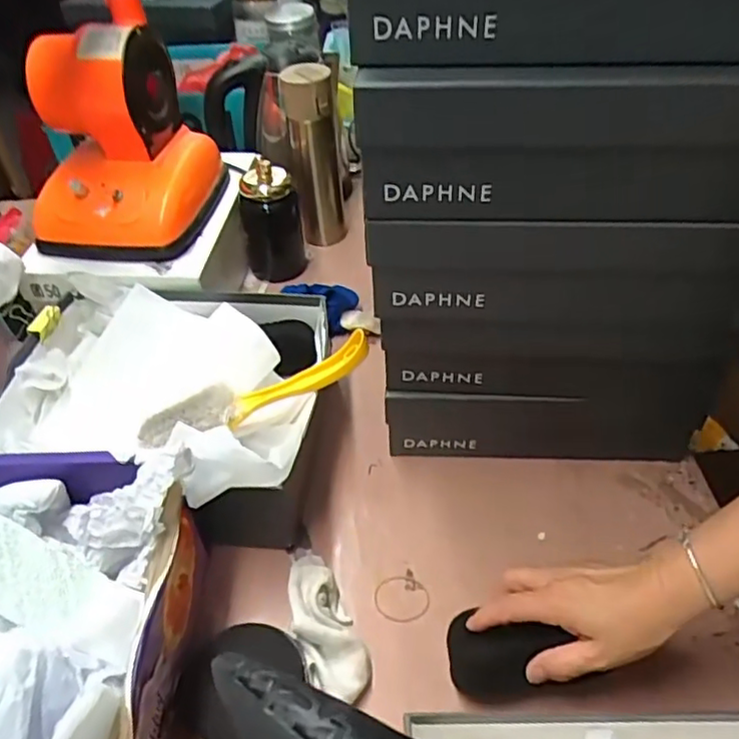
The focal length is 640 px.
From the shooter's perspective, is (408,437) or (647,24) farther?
(408,437)

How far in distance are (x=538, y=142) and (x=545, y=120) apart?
0.048 feet

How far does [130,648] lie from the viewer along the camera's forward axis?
39.8cm

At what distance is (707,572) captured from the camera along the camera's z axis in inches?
16.10

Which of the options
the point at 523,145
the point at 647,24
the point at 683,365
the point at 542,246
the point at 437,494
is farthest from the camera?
the point at 437,494

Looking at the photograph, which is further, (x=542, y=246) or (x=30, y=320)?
(x=30, y=320)

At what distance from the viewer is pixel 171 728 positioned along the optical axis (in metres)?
0.46

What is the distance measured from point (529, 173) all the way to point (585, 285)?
0.333 ft

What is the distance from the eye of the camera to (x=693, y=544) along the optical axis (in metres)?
0.41

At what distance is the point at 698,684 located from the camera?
0.49 m

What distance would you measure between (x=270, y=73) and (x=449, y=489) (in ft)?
1.91

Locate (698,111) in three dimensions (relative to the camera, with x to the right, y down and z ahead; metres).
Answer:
(0.193, -0.152, 0.374)

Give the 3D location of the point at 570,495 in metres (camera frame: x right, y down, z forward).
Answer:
(0.193, 0.121, 0.614)

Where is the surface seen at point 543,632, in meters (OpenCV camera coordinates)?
(0.126, 0.191, 0.462)

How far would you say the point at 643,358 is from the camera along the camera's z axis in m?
0.52

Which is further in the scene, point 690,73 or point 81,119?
point 81,119

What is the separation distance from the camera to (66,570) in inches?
16.45

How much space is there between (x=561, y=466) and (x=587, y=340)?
0.564 ft

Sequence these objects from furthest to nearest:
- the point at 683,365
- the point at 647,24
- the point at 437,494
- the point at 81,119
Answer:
the point at 81,119
the point at 437,494
the point at 683,365
the point at 647,24

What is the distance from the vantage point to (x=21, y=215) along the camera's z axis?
2.592 feet

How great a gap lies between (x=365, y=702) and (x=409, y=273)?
0.33m

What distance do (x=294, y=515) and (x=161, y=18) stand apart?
35.57 inches

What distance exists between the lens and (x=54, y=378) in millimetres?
648
